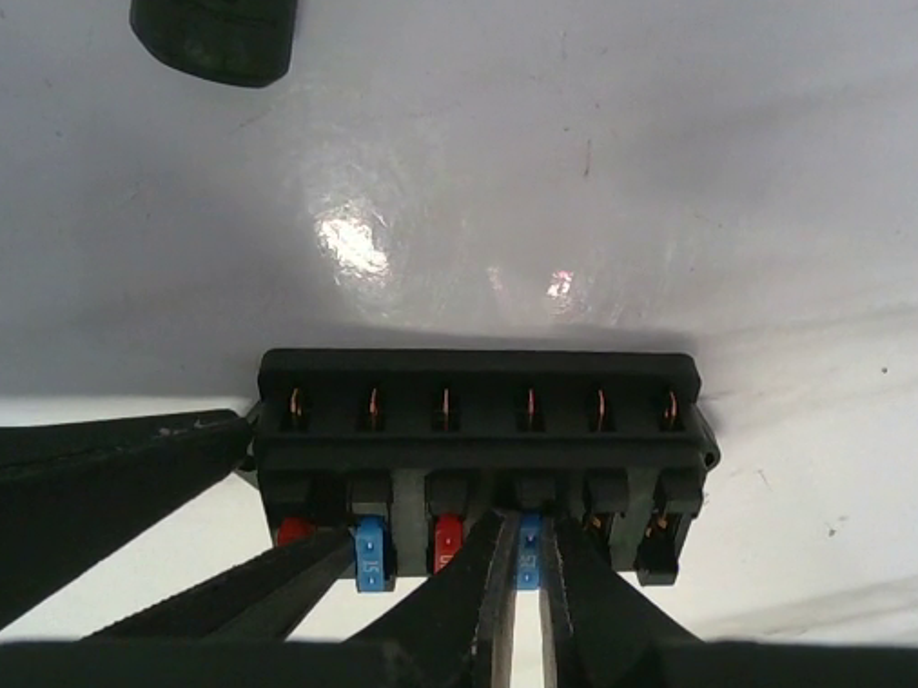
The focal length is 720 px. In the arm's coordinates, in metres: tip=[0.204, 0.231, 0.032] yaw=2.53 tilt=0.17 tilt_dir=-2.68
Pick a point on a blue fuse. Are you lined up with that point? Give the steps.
Blue fuse: pixel (372, 529)
Where the gripper would land: (506, 428)
Gap right in the image ≈ -0.028 m
Gap up in the image ≈ 0.006 m (measured parallel to the ground, though from here the point appears below the landing spot)
Image right, in the arm's axes = (cos(yaw), sin(yaw)) = (cos(2.53), sin(2.53)) = (-0.819, 0.574)
Image up, in the arm's axes = (-sin(yaw), cos(yaw)) = (-0.574, -0.819)
Move = gap right × image right + gap up × image up = -0.028 × (-0.819, 0.574) + 0.006 × (-0.574, -0.819) = (0.019, -0.021) m
Target = tip + move = (0.204, 0.231) + (0.019, -0.021) = (0.223, 0.210) m
Length of the move = √(0.019² + (-0.021)²) = 0.028 m
Lined up (within 0.02 m)? 0.028 ≥ 0.02, so no
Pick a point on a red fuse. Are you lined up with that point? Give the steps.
Red fuse: pixel (449, 529)
Where the gripper would land: (506, 428)
Gap right in the image ≈ -0.014 m
Gap up in the image ≈ 0.004 m
Image right, in the arm's axes = (cos(yaw), sin(yaw)) = (cos(2.53), sin(2.53)) = (-0.819, 0.574)
Image up, in the arm's axes = (-sin(yaw), cos(yaw)) = (-0.574, -0.819)
Move = gap right × image right + gap up × image up = -0.014 × (-0.819, 0.574) + 0.004 × (-0.574, -0.819) = (0.009, -0.011) m
Target = tip + move = (0.204, 0.231) + (0.009, -0.011) = (0.213, 0.220) m
Length of the move = √(0.009² + (-0.011)²) = 0.014 m
Lined up (within 0.02 m)? 0.014 < 0.02, so yes
